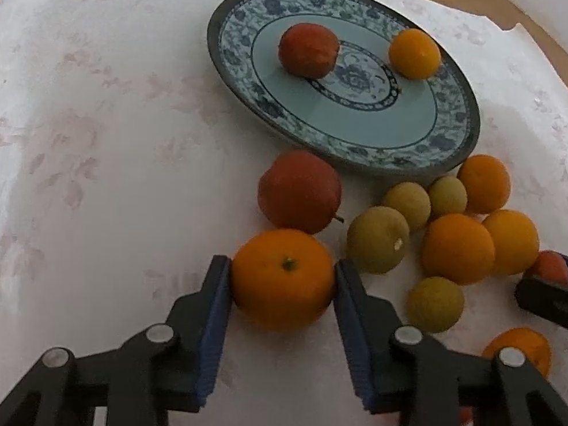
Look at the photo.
Is the red apple too wide for the jaws at an opening of 2 in? (yes/no) Answer: no
Which vertical direction in the frame gets the blue-patterned plate located at (237, 71) over to the large orange located at (283, 290)? Answer: down
From the camera's point of view, does the blue-patterned plate located at (237, 71) need to move closer or farther to get to the large orange located at (283, 290)? Answer: closer
Which way in the image, up or down, should the robot move the red apple to put it at the large orange located at (283, 290)? Answer: down
If the large orange located at (283, 290) is the reference, is the red apple closer to the camera or farther away? Answer: farther
